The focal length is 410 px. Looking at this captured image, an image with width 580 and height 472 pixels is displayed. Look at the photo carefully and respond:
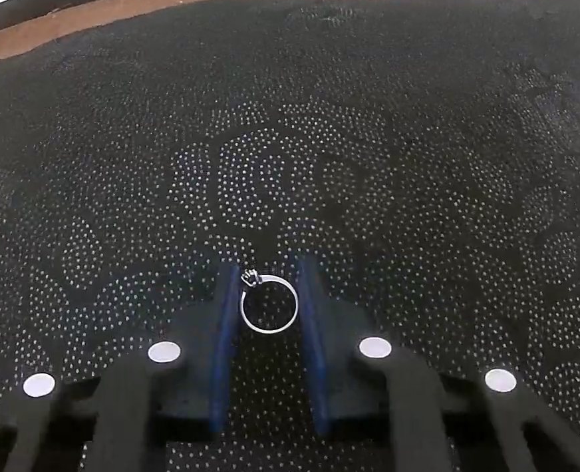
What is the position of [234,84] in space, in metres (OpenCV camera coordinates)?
(-0.026, -0.072, 0.183)

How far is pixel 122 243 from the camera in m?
0.139

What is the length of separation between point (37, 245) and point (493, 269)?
17.1 cm

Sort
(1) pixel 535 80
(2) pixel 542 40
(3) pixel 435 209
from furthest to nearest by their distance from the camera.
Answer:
(2) pixel 542 40 → (1) pixel 535 80 → (3) pixel 435 209

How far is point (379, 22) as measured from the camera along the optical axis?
21.3 cm

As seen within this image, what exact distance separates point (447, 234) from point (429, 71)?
3.85 inches

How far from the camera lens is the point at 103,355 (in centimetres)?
11.9

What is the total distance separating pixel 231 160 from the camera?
159 mm

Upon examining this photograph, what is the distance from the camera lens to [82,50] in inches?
8.02

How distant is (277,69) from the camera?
0.620 feet

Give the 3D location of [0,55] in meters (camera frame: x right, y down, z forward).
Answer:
(-0.927, -0.542, 0.965)

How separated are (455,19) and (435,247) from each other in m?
0.171

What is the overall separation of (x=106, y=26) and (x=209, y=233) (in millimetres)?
175

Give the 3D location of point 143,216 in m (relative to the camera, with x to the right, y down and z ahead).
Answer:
(-0.055, -0.006, 0.145)

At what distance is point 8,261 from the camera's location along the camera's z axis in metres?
0.133

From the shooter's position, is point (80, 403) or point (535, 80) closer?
point (80, 403)

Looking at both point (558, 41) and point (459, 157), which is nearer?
point (459, 157)

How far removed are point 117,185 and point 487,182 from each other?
152mm

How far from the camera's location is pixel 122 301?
12.8 centimetres

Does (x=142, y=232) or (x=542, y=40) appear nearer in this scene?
(x=142, y=232)

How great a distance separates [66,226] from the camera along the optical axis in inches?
5.60

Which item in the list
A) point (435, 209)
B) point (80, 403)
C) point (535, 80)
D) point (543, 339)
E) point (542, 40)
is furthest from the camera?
point (542, 40)

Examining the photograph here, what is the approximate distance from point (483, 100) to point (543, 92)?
0.046m
